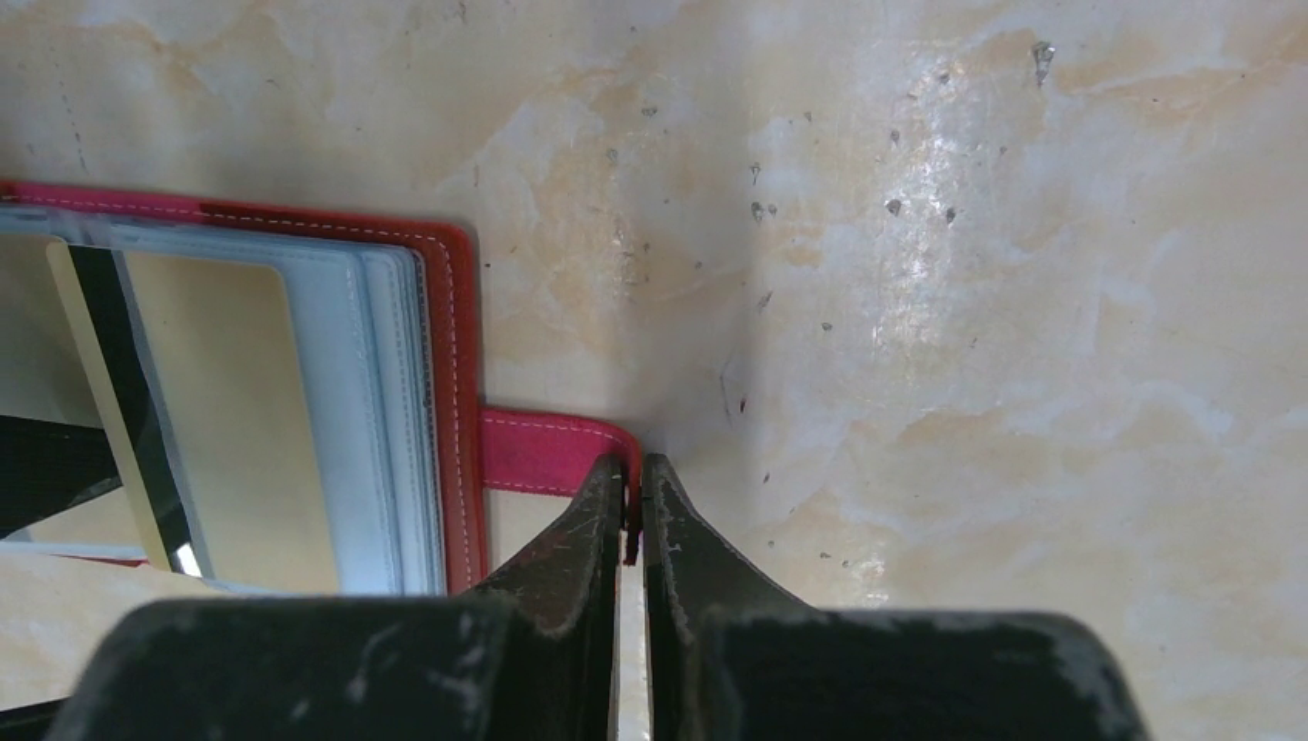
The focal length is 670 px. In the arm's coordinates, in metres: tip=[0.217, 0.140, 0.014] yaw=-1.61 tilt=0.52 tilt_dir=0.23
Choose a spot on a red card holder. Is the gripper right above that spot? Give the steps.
Red card holder: pixel (515, 451)
Spot straight below the gripper: (638, 461)
Error right in the image ≈ -0.028 m
Error up in the image ≈ 0.001 m
Image right, in the arm's axes = (cos(yaw), sin(yaw)) = (cos(-1.61), sin(-1.61)) = (-0.039, -0.999)
Image up, in the arm's axes = (-sin(yaw), cos(yaw)) = (0.999, -0.039)
Move = error right × image right + error up × image up = -0.028 × (-0.039, -0.999) + 0.001 × (0.999, -0.039) = (0.002, 0.028) m
Target = tip + move = (0.217, 0.140) + (0.002, 0.028) = (0.219, 0.168) m
Length of the move = √(0.002² + 0.028²) = 0.028 m
Lined up (within 0.02 m)? 0.028 ≥ 0.02, so no
